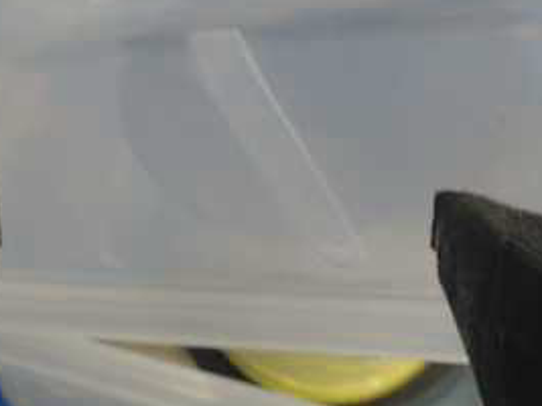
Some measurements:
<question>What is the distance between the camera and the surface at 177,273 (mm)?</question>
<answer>Approximately 297 mm.</answer>
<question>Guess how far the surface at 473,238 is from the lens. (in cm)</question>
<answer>That's 15.0 cm.</answer>
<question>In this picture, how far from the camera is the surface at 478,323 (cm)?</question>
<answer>15.2 cm or so.</answer>
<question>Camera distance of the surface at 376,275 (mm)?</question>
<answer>The surface at 376,275 sits about 286 mm away.</answer>
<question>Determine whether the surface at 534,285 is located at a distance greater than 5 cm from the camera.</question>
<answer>yes</answer>
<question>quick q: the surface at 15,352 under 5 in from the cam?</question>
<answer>no</answer>
